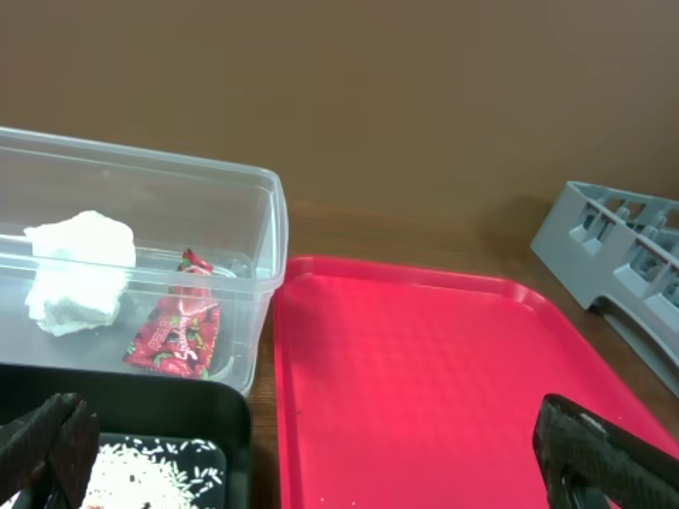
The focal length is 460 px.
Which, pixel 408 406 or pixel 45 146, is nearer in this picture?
pixel 408 406

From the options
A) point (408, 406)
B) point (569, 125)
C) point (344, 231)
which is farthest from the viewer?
point (569, 125)

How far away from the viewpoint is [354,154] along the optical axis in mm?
608

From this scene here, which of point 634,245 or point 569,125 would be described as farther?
point 569,125

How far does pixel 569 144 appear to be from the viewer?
64.6cm

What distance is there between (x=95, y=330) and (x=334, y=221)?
0.34m

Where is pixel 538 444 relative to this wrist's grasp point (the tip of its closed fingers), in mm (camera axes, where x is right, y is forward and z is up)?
(47, 1, -5)

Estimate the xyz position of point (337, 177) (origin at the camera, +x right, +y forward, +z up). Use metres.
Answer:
(-0.004, 0.621, 0.104)

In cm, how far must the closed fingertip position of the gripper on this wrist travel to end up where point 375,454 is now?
22.6

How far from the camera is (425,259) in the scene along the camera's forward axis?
0.56 m

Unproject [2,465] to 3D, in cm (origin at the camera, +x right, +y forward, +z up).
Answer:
(-5.1, 6.6, -3.2)

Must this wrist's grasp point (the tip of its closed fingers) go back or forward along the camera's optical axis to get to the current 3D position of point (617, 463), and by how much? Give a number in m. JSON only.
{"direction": "back", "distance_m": 0.024}

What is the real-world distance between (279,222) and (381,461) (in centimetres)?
17.3

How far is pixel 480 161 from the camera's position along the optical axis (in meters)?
0.64

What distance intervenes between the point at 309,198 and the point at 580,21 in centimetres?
39.6

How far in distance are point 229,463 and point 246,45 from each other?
1.461 feet

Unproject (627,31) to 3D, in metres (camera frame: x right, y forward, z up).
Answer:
(0.353, 0.578, 0.274)

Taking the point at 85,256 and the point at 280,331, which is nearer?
the point at 85,256

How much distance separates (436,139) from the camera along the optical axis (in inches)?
24.14

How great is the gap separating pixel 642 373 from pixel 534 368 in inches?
4.95

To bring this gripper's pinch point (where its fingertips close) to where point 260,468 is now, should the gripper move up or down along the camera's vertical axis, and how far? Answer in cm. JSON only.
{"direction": "down", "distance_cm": 9.4}

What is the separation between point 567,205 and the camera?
59.9 centimetres

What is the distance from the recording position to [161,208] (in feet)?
1.32

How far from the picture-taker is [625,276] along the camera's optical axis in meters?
0.49

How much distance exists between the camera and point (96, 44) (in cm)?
49.5

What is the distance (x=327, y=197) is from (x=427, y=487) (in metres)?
0.42

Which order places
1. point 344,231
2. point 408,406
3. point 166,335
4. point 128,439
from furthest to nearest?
point 344,231, point 408,406, point 166,335, point 128,439
